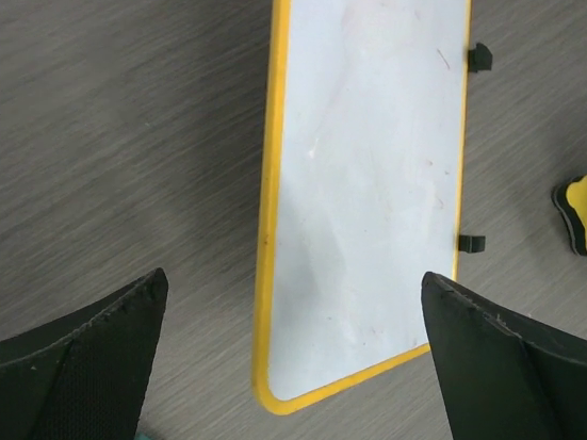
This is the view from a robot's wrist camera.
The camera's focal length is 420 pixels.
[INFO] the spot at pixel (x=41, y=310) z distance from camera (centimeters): 28.4
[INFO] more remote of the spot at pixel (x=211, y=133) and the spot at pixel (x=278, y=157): spot at pixel (x=211, y=133)
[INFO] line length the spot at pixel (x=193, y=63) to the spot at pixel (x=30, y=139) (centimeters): 12.2
